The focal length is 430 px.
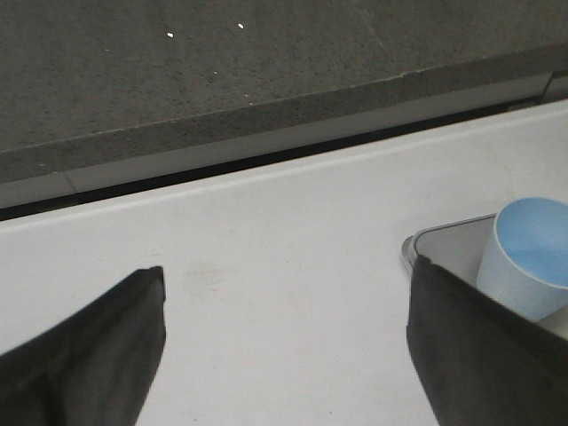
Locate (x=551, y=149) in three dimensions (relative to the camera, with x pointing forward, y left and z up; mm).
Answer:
(522, -317, 52)

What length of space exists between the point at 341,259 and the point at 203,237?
0.474 ft

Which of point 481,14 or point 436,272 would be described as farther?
point 481,14

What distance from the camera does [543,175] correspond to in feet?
1.625

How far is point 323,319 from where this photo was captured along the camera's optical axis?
39.6cm

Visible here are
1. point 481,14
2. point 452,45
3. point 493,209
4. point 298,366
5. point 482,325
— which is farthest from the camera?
point 481,14

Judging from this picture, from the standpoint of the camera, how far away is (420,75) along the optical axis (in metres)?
0.474

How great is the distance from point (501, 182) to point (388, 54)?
19.1 centimetres

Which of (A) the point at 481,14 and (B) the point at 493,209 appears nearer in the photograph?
(B) the point at 493,209

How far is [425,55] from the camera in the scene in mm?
486

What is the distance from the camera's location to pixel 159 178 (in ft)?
1.647

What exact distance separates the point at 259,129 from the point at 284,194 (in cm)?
7.9

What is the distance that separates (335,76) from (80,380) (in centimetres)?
43.4

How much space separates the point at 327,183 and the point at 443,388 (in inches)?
16.00

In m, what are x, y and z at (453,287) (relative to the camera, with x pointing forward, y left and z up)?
(0.096, -0.037, -0.021)

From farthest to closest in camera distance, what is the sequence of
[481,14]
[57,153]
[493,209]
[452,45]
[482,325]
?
[481,14]
[452,45]
[493,209]
[57,153]
[482,325]

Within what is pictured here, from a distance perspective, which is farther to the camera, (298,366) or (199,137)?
(199,137)

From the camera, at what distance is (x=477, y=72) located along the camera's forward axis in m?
0.490

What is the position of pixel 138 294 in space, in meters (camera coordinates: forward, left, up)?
(0.097, 0.032, -0.022)

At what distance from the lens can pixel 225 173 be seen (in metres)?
0.519

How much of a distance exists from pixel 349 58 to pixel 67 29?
0.351 meters

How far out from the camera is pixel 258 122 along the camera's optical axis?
0.459 metres

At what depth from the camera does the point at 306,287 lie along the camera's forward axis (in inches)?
16.40
